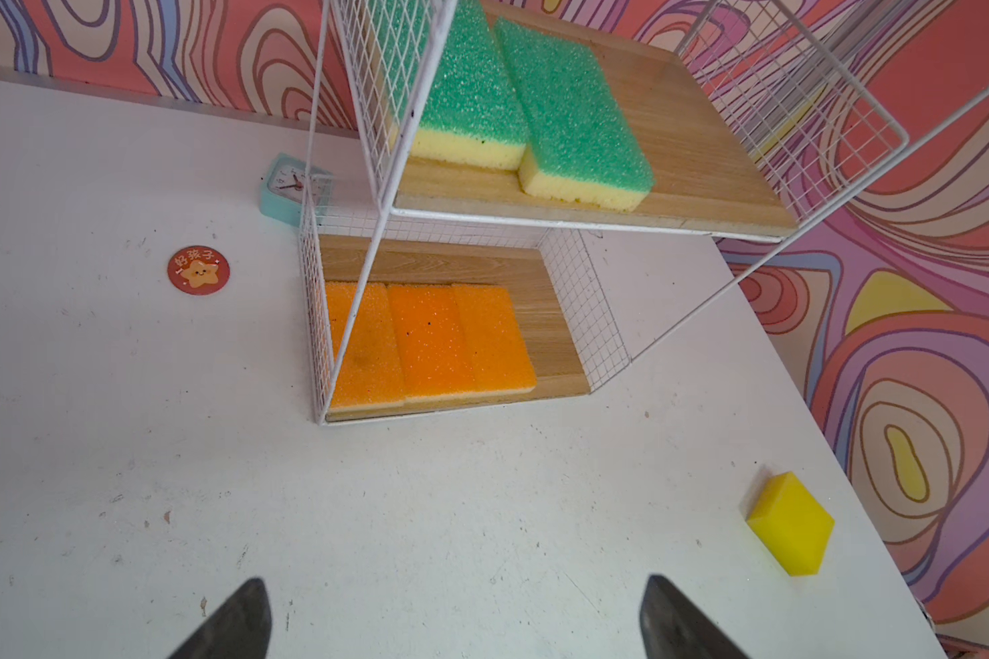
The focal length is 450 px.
**which way to nudge the arm for the crooked green sponge at 471,124, left or right**
right

**Along the gripper's forward direction, how far do the fingertips have left to the crooked green sponge at 471,124? I need it in millimeters.**
about 165 millimetres

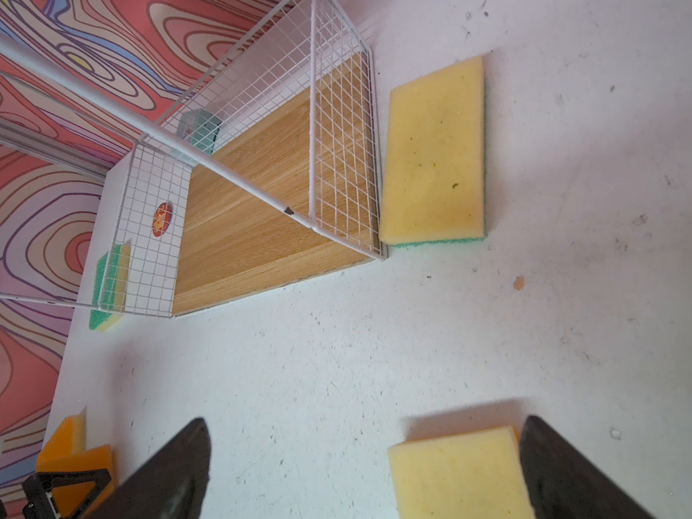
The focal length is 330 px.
**which way to nudge the arm for the sponge at 432,191, left or right**
right

**Along the gripper's forward direction, how far do the fingertips have left to the sponge at 432,191? I need it in millimeters.**
about 145 millimetres

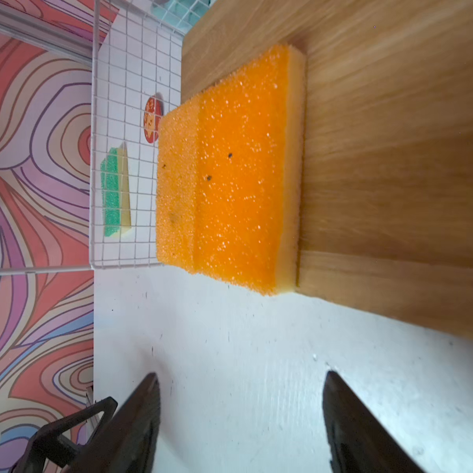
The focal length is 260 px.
**Along the gripper's forward direction, how far do the fingertips have left to the orange sponge at 229,158? I need it in millimeters.**
about 94 millimetres

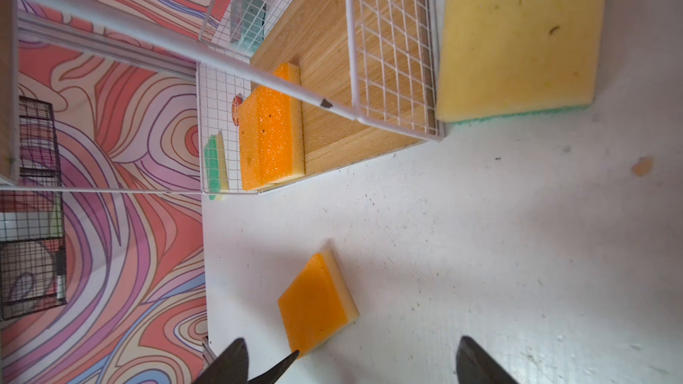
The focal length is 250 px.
**Along the gripper's forward direction, how far do the fingertips have left to the sponge at 522,30? I need it in millimeters.**
about 79 millimetres

